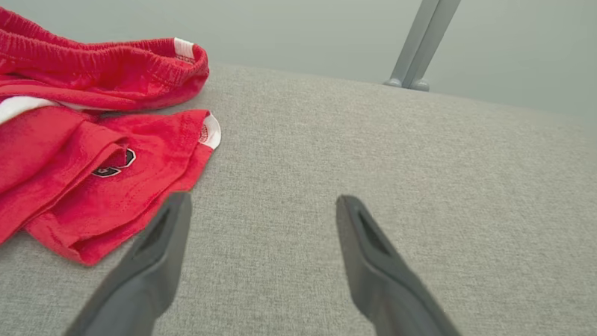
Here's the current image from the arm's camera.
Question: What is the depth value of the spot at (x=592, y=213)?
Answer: Approximately 314 mm.

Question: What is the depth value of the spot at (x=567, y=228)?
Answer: Approximately 294 mm.

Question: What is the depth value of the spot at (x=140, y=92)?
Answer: Approximately 257 mm.

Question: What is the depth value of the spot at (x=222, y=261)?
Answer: Approximately 201 mm.

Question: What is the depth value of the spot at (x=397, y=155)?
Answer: Approximately 316 mm.

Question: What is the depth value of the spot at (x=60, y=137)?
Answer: Approximately 205 mm.

